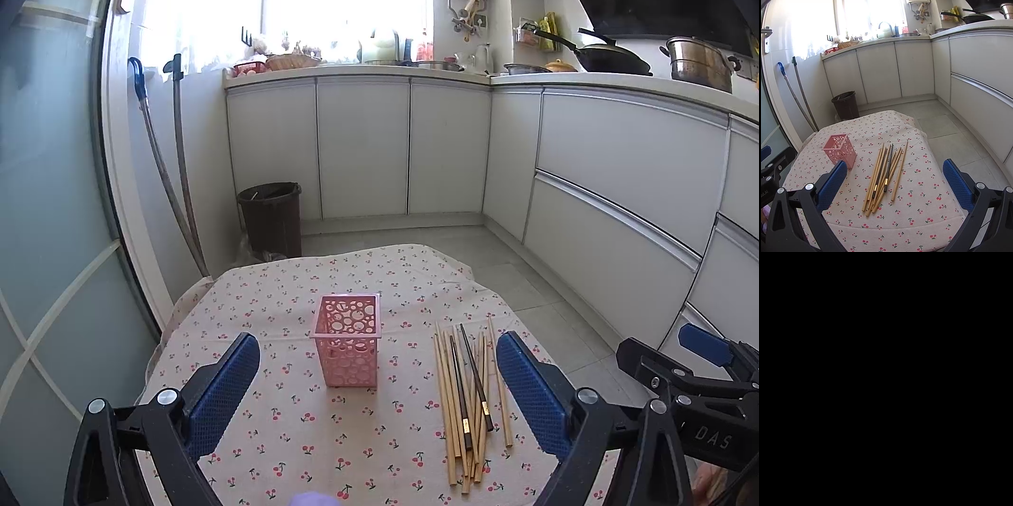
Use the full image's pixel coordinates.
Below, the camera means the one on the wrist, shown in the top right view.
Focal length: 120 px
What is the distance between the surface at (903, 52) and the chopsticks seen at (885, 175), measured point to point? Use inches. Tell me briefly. About 46.7 inches apart.
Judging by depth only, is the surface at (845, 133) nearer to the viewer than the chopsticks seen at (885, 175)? no
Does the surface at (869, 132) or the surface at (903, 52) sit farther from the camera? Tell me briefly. My answer is the surface at (903, 52).
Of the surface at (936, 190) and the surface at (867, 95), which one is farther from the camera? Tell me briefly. The surface at (867, 95).
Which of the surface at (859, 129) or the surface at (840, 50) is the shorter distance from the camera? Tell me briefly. Closer: the surface at (859, 129)
